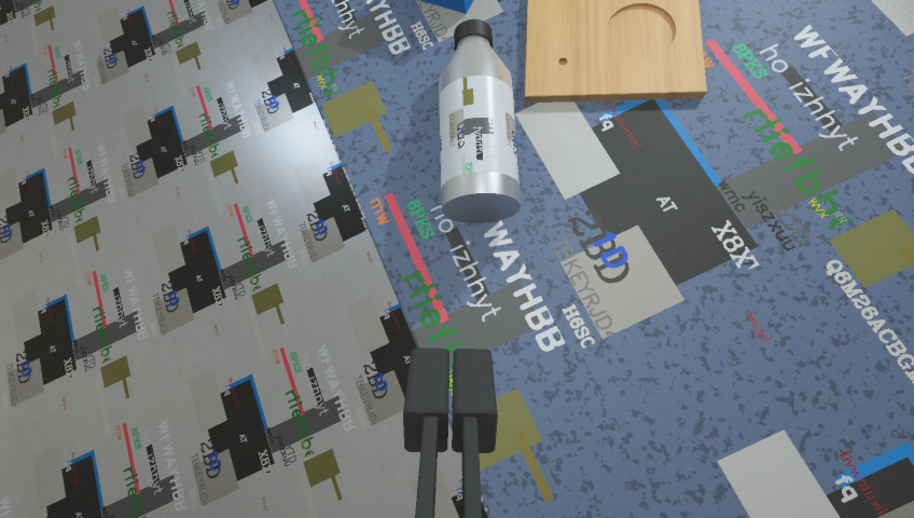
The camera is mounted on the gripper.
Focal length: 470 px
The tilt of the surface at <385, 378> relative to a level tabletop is 0°.
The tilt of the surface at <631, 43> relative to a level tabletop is 0°.
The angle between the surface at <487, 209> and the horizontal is 90°.
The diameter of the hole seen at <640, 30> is 5.2 cm.
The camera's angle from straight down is 18°.
